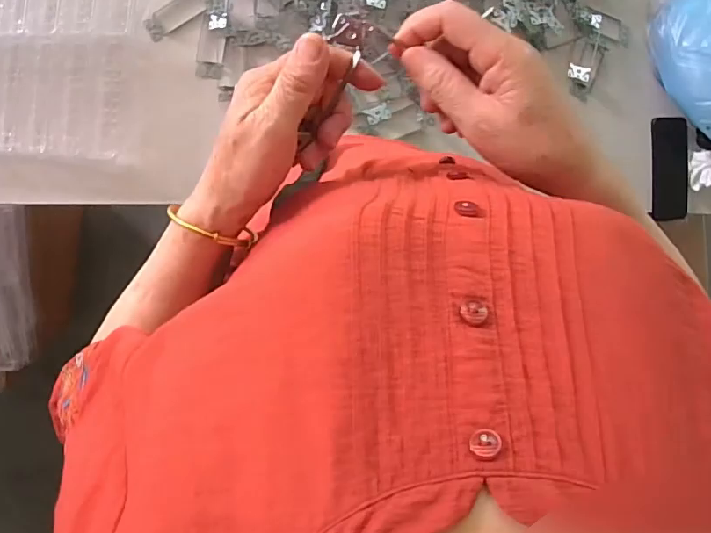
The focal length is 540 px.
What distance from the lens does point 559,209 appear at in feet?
0.873

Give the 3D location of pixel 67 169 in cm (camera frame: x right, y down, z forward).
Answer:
(-39.0, -13.1, 65.3)

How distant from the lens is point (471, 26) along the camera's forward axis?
290 millimetres

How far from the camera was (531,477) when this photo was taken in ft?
0.602

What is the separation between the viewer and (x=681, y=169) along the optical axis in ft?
2.582

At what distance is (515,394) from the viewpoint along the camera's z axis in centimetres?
20.7

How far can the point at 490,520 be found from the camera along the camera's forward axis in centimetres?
18.0

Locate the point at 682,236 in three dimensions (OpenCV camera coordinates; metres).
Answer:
(0.814, -0.053, 1.149)

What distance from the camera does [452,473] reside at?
18.7 cm

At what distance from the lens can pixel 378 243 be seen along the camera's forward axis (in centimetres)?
24.1

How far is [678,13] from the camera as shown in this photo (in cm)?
64.7

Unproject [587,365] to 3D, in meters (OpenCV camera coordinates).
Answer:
(0.100, 0.042, 0.212)
